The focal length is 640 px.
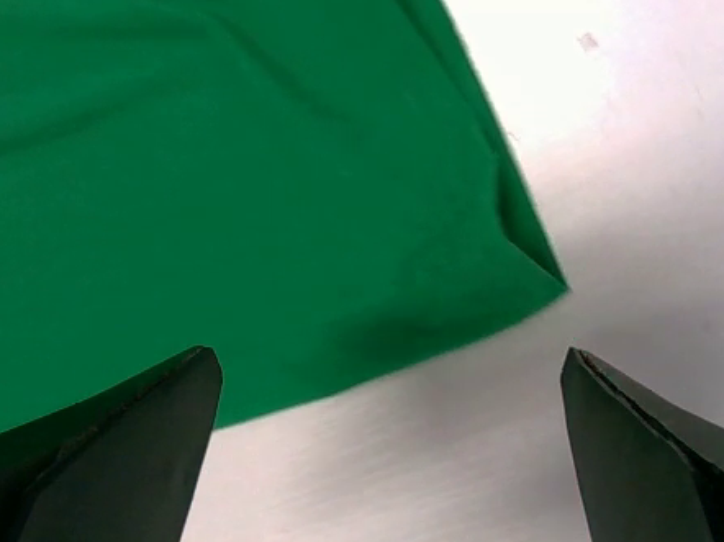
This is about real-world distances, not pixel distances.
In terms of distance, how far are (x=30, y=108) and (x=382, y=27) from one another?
0.124 metres

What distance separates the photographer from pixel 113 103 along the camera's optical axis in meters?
0.221

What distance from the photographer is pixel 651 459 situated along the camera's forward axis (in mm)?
92

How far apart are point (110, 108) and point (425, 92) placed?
105mm

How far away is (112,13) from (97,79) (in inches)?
0.84

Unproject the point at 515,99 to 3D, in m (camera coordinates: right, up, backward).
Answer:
(0.046, 0.051, -0.189)

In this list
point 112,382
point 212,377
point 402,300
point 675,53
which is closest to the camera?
point 212,377

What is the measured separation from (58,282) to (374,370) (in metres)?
0.119

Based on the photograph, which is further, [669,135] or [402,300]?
[402,300]

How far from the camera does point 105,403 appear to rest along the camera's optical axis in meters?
0.109

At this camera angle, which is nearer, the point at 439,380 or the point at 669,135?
the point at 669,135

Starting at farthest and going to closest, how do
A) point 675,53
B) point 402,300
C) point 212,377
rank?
point 402,300
point 675,53
point 212,377

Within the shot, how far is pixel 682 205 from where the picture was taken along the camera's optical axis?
18.3 centimetres

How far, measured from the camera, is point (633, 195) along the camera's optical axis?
186 mm

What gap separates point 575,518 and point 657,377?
0.186 feet

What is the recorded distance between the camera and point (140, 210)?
0.226m

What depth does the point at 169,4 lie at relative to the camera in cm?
21.0

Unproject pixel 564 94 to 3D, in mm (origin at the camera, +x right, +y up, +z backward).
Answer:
(59, 52, -186)

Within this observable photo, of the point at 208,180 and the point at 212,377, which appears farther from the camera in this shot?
the point at 208,180

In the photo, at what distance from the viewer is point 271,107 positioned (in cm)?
20.8

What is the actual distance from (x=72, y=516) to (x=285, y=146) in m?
0.141

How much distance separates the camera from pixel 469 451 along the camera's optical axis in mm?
214

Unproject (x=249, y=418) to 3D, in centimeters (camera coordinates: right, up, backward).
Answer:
(-4.0, -5.3, -23.1)
